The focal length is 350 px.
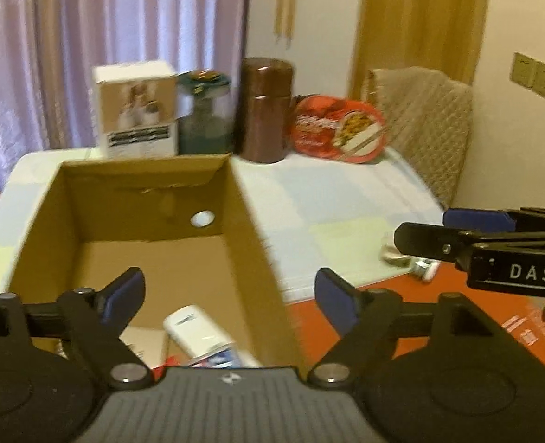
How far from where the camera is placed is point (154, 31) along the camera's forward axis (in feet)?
3.963

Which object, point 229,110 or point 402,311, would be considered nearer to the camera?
point 402,311

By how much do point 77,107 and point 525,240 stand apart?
155.8 centimetres

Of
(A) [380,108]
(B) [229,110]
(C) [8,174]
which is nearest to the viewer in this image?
(B) [229,110]

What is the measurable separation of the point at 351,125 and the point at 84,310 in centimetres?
68.5

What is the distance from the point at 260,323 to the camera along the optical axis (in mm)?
319

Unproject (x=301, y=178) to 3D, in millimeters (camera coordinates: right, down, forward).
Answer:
(56, -81, 653)

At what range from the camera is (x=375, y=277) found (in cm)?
46.4

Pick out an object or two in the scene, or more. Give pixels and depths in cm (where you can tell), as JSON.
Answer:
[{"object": "brown canister", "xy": [266, 110], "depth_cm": 62.3}, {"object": "white carton", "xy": [136, 110], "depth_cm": 51.2}, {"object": "red food tray", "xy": [337, 129], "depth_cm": 69.7}, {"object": "padded chair", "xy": [421, 122], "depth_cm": 83.8}, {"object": "teal jar", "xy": [205, 112], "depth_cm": 58.8}, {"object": "orange mat", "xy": [518, 312]}]

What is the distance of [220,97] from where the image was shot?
587 mm

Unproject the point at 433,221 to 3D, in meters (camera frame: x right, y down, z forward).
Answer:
(0.297, 0.005, 0.587)

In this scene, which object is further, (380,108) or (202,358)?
(380,108)

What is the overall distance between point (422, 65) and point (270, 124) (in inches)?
20.16

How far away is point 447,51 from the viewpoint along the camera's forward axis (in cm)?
82.0

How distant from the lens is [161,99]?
0.525m

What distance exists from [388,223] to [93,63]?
1300mm

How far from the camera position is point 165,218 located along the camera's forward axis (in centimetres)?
44.2

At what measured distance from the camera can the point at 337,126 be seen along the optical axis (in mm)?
695
